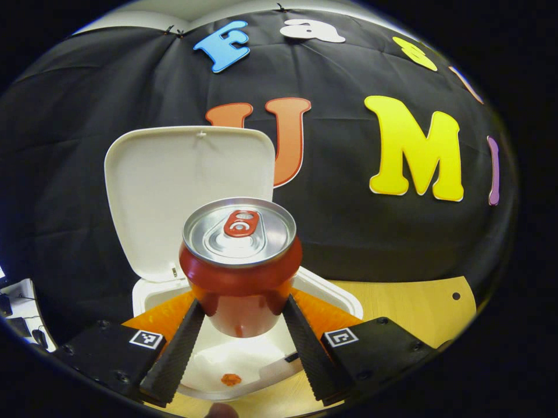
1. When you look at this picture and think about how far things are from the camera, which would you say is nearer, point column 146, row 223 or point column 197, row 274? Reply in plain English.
In the depth comparison of point column 146, row 223 and point column 197, row 274, the closer one is point column 197, row 274.
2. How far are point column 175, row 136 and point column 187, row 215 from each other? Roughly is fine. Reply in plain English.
The straight-line distance between point column 175, row 136 and point column 187, row 215 is 10cm.
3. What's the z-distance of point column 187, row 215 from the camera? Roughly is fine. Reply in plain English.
In this image, the depth of point column 187, row 215 is roughly 18cm.
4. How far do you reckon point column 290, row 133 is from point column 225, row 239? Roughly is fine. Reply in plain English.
The distance separating point column 290, row 133 and point column 225, row 239 is roughly 44cm.
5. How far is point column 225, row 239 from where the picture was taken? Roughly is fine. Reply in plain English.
The range from the camera to point column 225, row 239 is 8cm.
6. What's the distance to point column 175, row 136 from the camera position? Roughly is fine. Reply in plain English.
Seen from the camera, point column 175, row 136 lies at a depth of 14cm.
